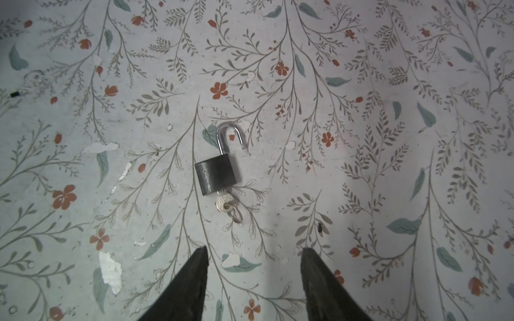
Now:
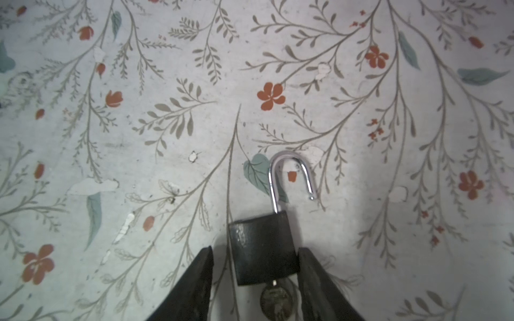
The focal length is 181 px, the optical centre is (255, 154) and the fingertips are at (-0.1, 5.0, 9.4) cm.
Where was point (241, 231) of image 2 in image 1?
[202, 165]
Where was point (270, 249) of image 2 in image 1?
[220, 173]
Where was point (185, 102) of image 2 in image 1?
[162, 93]
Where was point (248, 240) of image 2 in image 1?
[207, 169]
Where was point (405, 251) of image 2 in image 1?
[292, 174]
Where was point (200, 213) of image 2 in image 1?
[175, 160]
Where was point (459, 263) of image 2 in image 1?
[319, 178]
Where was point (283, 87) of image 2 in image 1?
[226, 85]
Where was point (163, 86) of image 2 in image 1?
[146, 82]
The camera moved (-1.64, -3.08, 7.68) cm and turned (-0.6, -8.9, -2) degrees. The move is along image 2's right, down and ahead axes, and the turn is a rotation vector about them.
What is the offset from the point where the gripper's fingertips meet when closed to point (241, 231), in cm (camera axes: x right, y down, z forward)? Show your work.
Match in image 1: (202, 165)
Lens distortion: small
With the camera's turn undone = (202, 165) rotated by (0.6, 8.9, 2) degrees = (231, 161)
Parallax in y = 161 - 231 = -70 px
Pixels from centre = 161 - 154 = 7 px
Depth = (focal length * move down - pixels from centre * move ahead) / parallax = (181 * (-3.08) - 7 * 7.68) / (-70) = (-557.48 - 53.76) / (-70) = -611.24 / (-70) = 8.7 cm
Right of the camera ≈ -0.7 cm
Down from the camera ≈ 3.5 cm
Offset = (right, down, depth) - fingertips = (-0.7, 3.5, 8.7) - (-0.1, 5.0, 9.4) = (-0.6, -1.5, -0.7) cm
Would the fingertips close on that exact spot? maybe
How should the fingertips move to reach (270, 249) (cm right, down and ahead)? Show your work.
Match in image 1: (220, 173)
Lens distortion: small
With the camera's turn undone = (220, 173) rotated by (0.6, 8.9, 2) degrees = (248, 170)
Parallax in y = 170 - 249 = -79 px
Pixels from centre = 170 - 154 = 16 px
Depth = (focal length * move down - pixels from centre * move ahead) / parallax = (181 * (-3.08) - 16 * 7.68) / (-79) = (-557.48 - 122.88) / (-79) = -680.36 / (-79) = 8.6 cm
Right of the camera ≈ 0.7 cm
Down from the camera ≈ 4.2 cm
Offset = (right, down, depth) - fingertips = (0.7, 4.2, 8.6) - (-0.1, 5.0, 9.4) = (0.8, -0.8, -0.8) cm
Would the fingertips close on that exact spot? maybe
